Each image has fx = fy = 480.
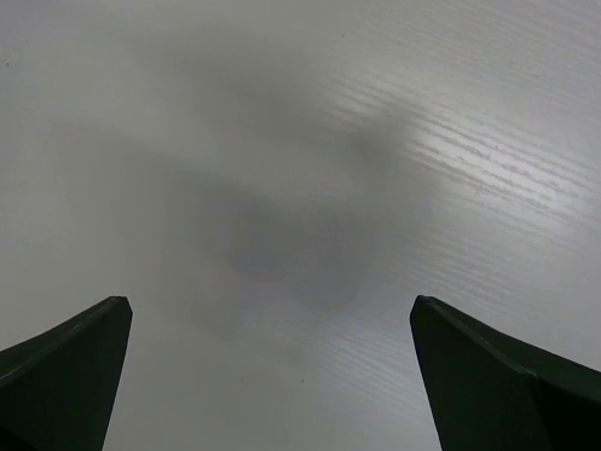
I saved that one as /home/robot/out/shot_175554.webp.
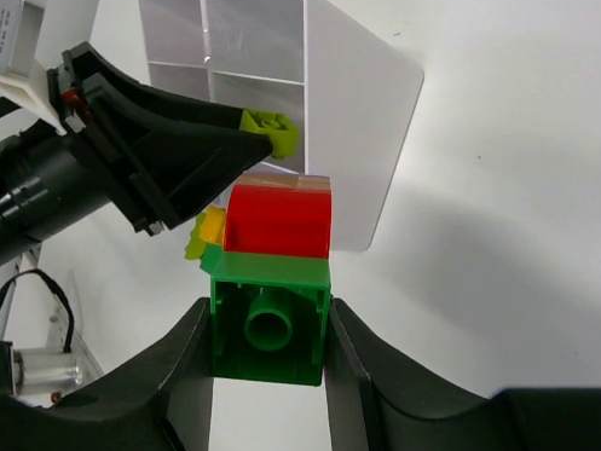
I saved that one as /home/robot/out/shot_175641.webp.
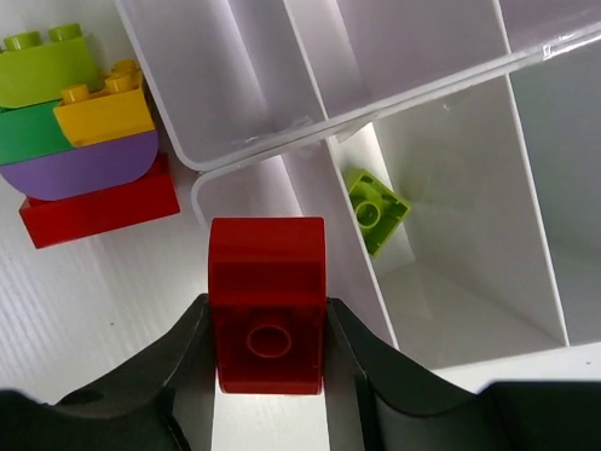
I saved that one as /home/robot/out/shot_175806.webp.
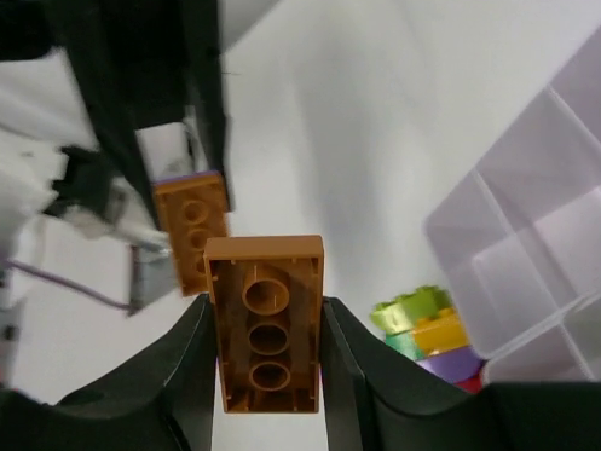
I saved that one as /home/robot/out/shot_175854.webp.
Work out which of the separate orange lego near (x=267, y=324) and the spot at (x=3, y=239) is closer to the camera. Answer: The separate orange lego near (x=267, y=324) is the nearer one.
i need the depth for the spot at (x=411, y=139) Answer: The spot at (x=411, y=139) sits about 0.421 m away.
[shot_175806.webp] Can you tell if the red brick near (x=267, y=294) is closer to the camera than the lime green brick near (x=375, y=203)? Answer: yes
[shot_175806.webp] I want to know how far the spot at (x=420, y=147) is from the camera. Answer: It's about 0.213 m away.
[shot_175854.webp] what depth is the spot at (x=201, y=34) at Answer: Roughly 0.239 m from the viewpoint.
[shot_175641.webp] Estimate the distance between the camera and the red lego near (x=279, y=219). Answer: Maybe 0.144 m.
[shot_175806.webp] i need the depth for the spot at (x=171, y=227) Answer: 0.234 m or so.
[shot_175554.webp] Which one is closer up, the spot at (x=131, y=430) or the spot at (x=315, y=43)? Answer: The closer one is the spot at (x=315, y=43).
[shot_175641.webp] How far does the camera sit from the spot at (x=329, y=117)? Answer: The camera is 0.279 m from the spot at (x=329, y=117).
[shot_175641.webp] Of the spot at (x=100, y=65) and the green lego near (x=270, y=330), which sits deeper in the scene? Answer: Farther: the spot at (x=100, y=65)
